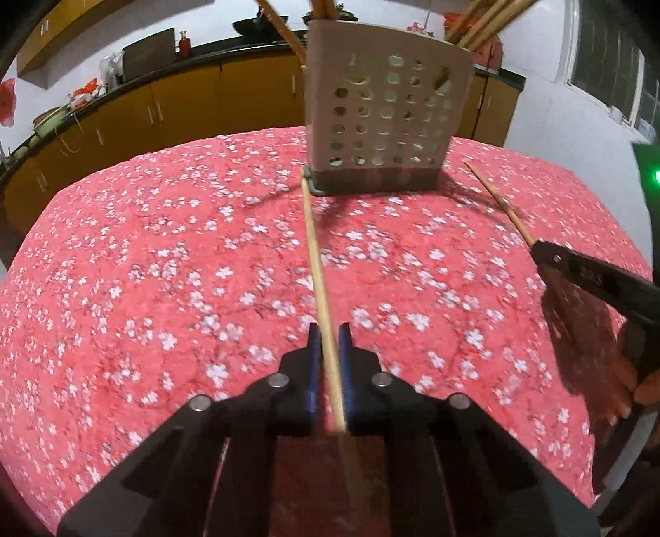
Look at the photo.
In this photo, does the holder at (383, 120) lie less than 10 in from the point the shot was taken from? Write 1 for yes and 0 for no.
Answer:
1
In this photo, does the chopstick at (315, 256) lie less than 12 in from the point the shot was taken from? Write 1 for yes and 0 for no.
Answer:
1
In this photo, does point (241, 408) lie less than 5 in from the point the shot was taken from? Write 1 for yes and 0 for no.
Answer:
1
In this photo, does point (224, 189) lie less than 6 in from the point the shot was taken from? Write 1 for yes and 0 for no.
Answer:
0
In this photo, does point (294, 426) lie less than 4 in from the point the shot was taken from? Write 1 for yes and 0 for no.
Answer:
1
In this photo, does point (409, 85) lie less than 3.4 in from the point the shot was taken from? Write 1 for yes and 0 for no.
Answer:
0
